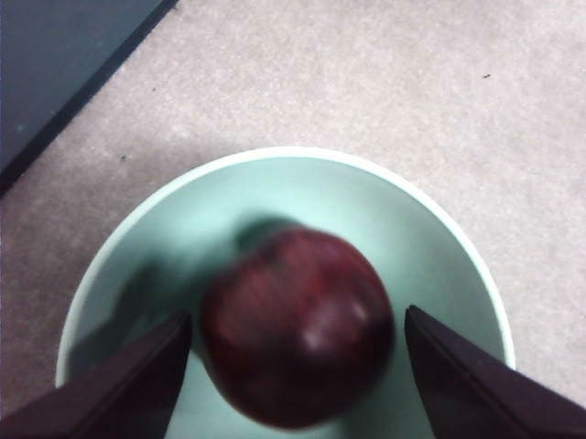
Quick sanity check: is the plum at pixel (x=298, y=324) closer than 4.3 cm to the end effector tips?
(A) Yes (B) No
(A) Yes
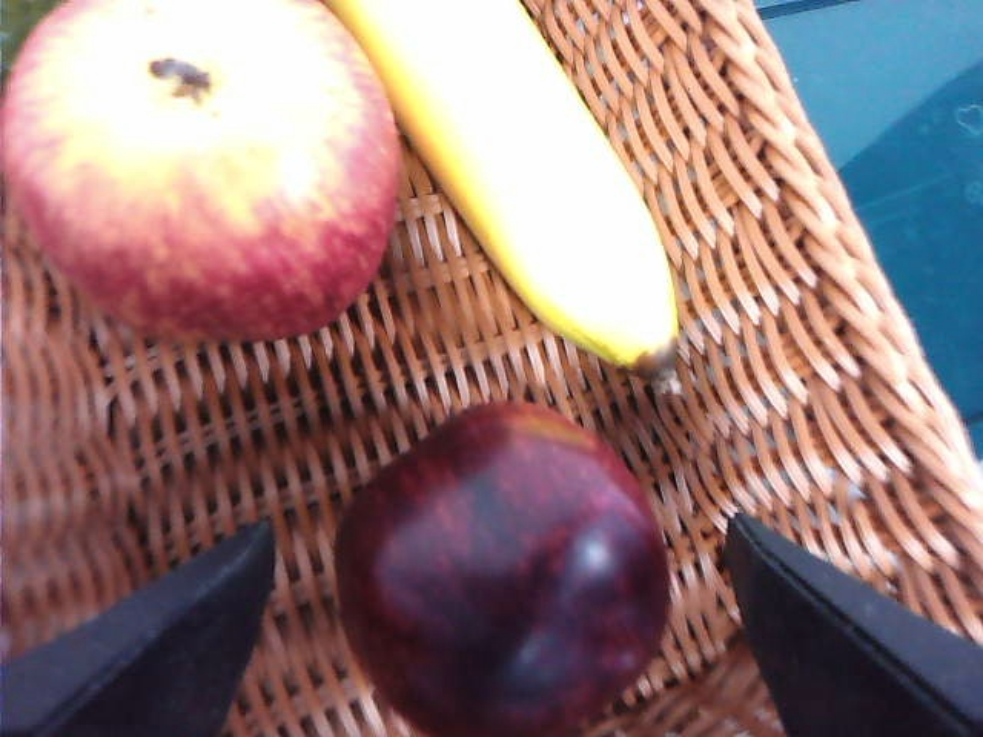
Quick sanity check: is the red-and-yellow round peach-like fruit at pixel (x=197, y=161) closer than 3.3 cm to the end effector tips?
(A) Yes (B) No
(B) No
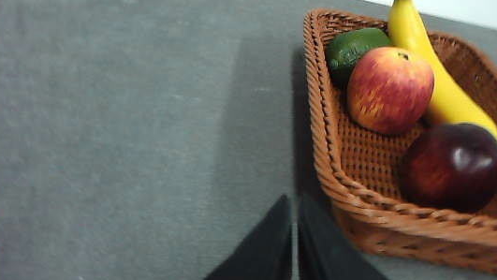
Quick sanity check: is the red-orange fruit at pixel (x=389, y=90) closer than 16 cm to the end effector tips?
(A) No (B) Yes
(A) No
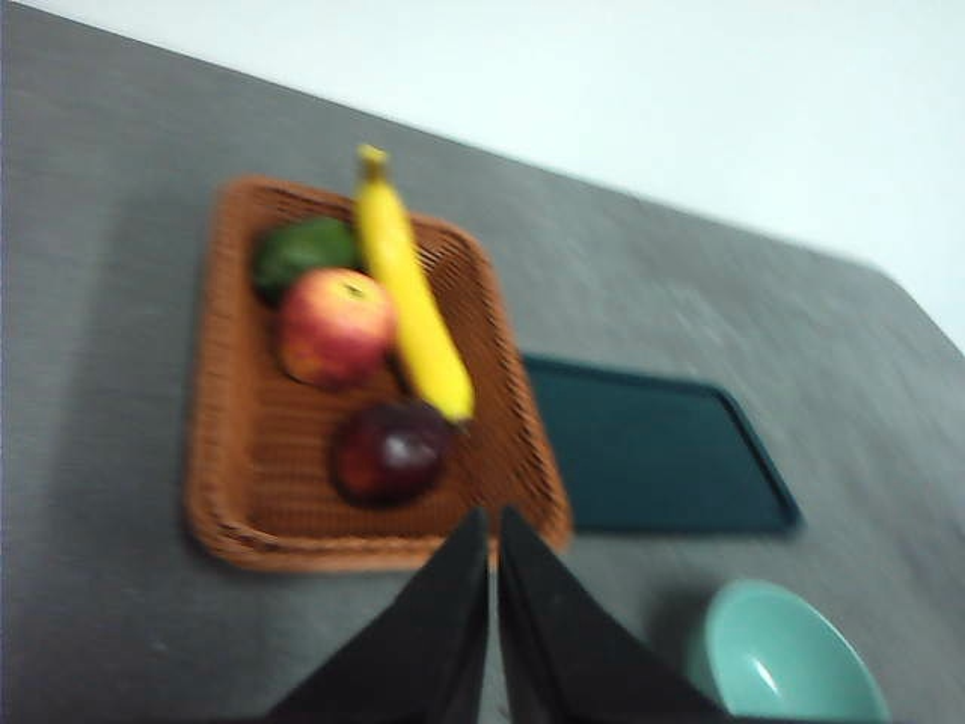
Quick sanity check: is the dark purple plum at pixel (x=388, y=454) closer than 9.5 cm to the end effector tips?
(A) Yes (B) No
(B) No
